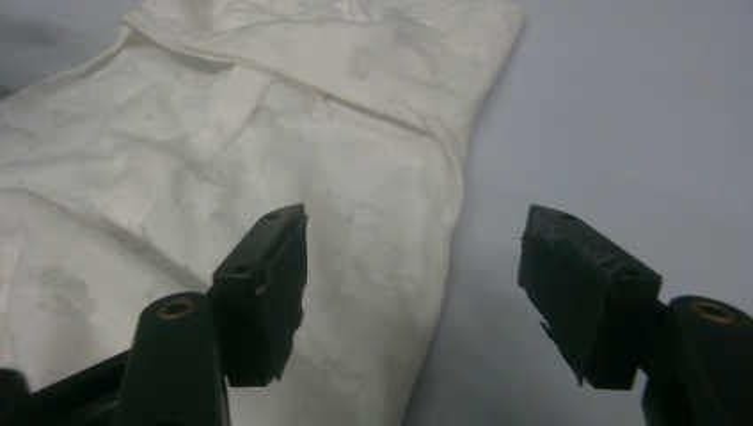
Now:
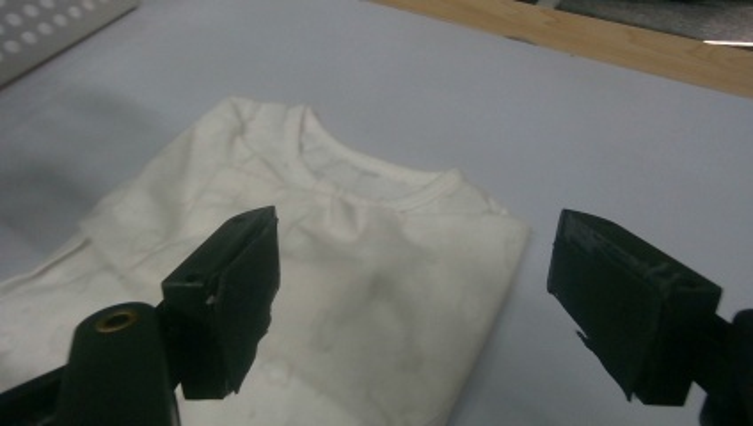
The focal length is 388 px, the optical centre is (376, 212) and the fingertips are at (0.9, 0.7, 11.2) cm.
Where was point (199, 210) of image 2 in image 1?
[228, 14]
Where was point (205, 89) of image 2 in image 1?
out of view
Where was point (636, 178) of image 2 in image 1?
out of view
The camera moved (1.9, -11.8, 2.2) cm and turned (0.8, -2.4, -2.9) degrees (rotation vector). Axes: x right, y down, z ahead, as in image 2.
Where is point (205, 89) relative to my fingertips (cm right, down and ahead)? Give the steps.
Same point in image 1: out of view, so can't triangulate
Estimated depth ≈ 30.8 cm
Right of the camera ≈ -13.7 cm
Down from the camera ≈ -9.9 cm
From the fingertips = (right, down, depth) - fingertips = (-13.7, -9.9, 30.8) - (0.9, 0.7, 11.2) = (-14.6, -10.6, 19.6) cm
Between the fingers? no
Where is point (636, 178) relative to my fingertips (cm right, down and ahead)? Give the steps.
Same point in image 1: out of view, so can't triangulate
Estimated depth ≈ 23.2 cm
Right of the camera ≈ 15.8 cm
Down from the camera ≈ -2.1 cm
From the fingertips = (right, down, depth) - fingertips = (15.8, -2.1, 23.2) - (0.9, 0.7, 11.2) = (14.9, -2.8, 12.0) cm
Between the fingers? no
